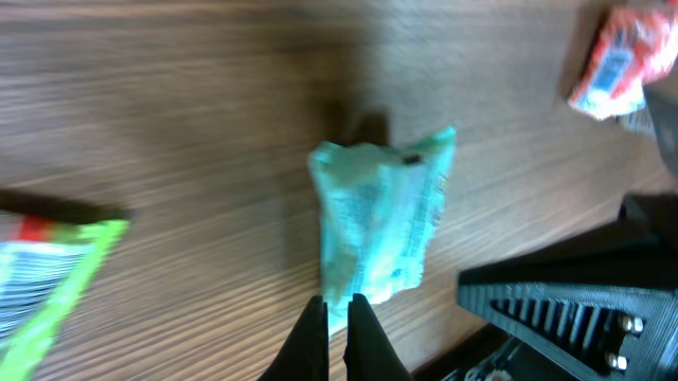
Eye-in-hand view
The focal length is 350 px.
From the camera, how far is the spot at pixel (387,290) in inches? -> 7.1
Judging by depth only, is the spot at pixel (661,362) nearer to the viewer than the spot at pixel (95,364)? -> yes
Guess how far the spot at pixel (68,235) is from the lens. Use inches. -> 4.3
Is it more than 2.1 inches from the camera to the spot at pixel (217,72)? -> yes
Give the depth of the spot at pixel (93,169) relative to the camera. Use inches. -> 4.6
